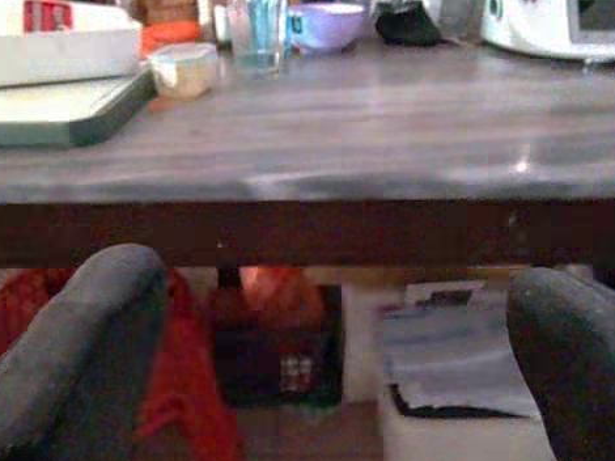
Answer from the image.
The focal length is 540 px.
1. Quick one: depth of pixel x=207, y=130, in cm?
From the viewpoint of this photo, pixel x=207, y=130 is 46.6 cm away.
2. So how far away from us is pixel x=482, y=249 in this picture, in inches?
In this image, the depth of pixel x=482, y=249 is roughly 16.5 in.
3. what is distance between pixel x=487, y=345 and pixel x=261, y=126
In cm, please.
Taking depth into account, pixel x=487, y=345 and pixel x=261, y=126 are 59.1 cm apart.
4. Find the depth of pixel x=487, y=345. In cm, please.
In camera coordinates, pixel x=487, y=345 has a depth of 87.2 cm.
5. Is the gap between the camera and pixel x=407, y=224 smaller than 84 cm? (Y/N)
Y
